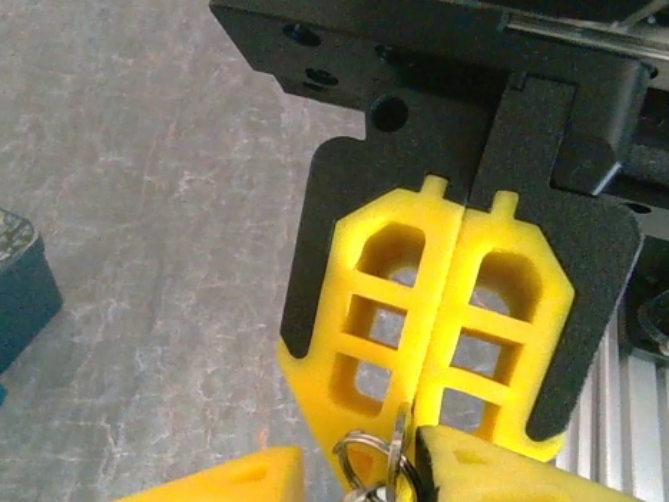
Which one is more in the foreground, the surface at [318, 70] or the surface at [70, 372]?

surface at [318, 70]

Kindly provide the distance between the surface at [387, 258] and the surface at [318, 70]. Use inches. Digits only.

1.6

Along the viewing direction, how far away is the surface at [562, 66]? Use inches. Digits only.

3.2

